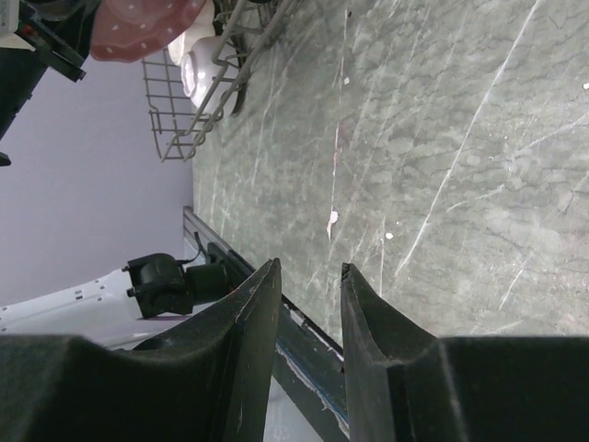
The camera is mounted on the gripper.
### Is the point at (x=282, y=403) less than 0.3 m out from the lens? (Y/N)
N

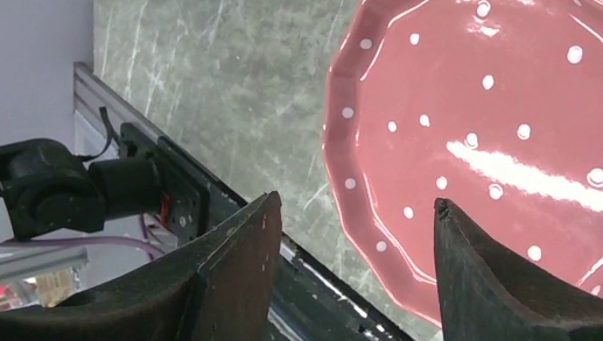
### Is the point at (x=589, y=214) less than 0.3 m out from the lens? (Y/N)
Y

